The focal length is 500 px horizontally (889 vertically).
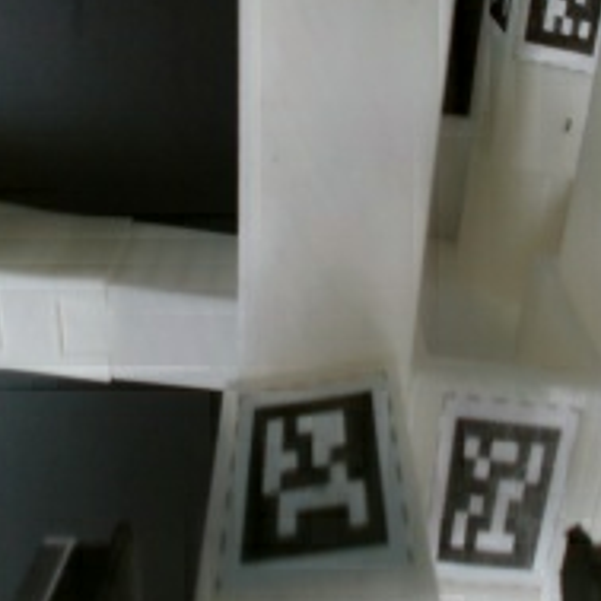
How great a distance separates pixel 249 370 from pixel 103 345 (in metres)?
0.099

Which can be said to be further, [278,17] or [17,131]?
[17,131]

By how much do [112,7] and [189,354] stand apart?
2.71 inches

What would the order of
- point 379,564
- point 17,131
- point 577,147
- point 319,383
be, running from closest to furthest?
point 379,564
point 319,383
point 577,147
point 17,131

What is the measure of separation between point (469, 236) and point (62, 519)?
0.601ft

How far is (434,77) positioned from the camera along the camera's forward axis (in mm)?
74

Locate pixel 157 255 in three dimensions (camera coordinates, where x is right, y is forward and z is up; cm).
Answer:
(-4.9, 17.5, 0.9)

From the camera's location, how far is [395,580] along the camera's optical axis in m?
0.061

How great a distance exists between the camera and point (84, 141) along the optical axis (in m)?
0.180

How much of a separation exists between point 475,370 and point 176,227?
0.124 metres

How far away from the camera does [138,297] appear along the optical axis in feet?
0.536

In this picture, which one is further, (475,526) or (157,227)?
(157,227)

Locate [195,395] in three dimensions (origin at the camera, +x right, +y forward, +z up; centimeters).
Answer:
(-4.3, 20.7, -2.2)

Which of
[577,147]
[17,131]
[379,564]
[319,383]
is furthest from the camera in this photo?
[17,131]

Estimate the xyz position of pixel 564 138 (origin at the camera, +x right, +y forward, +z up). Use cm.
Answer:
(8.1, 15.3, 2.8)

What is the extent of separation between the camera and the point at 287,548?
66 millimetres

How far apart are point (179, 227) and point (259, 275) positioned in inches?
4.37

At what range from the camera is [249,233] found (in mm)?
80

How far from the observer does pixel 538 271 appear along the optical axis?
11.7cm

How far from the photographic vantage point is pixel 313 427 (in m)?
0.079

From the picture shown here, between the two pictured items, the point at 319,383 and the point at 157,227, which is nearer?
the point at 319,383

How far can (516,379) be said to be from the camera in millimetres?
90

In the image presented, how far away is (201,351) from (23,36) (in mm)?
84
